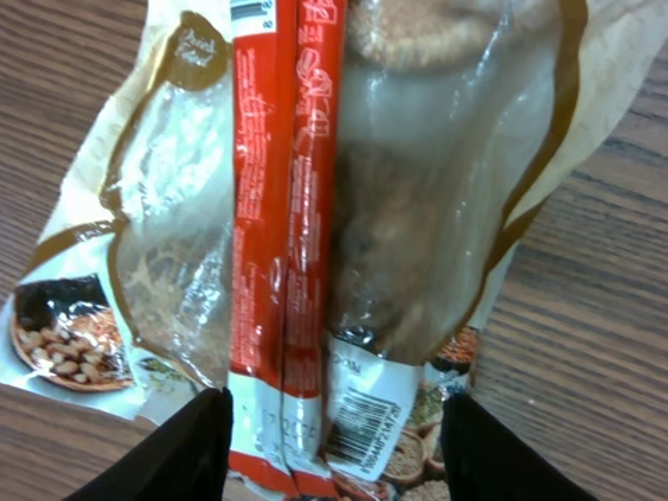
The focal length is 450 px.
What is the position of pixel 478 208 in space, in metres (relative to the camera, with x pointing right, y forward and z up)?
(0.035, 0.110, 0.010)

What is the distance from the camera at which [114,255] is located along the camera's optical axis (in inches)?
5.40

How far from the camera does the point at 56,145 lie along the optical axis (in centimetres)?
16.6

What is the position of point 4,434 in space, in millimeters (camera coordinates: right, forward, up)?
(-147, 202, -83)

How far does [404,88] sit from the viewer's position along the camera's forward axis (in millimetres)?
106

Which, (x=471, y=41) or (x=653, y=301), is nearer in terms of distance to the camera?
(x=471, y=41)

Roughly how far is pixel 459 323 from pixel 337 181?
0.157ft

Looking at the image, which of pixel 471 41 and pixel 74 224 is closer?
pixel 471 41

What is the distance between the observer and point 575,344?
0.421 ft

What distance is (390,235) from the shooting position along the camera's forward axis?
0.108 m

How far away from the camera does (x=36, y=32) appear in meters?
0.159

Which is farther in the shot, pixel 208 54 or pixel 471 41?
pixel 208 54

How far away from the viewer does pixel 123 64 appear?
0.152 m

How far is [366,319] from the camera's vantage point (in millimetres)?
110

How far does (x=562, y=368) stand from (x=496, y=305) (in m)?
0.026

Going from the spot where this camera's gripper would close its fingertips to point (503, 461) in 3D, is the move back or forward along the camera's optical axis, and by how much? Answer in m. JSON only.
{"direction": "back", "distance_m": 0.031}

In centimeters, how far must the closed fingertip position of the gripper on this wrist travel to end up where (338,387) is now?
2.0

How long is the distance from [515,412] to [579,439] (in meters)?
0.019

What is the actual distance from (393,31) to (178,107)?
2.69 inches

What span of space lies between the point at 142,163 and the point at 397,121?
79mm

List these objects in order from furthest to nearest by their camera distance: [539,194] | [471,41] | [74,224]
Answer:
1. [74,224]
2. [539,194]
3. [471,41]

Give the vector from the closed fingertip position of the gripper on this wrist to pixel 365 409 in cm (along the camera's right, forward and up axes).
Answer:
(0.7, 2.0, -0.6)

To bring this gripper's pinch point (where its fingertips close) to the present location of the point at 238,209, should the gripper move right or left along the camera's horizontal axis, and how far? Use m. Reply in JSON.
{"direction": "left", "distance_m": 0.025}

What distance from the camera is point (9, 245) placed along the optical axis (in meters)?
0.181

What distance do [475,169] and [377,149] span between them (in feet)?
0.078

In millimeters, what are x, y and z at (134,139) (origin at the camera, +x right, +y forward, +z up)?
(-60, 136, 33)

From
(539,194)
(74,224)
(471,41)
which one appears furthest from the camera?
(74,224)
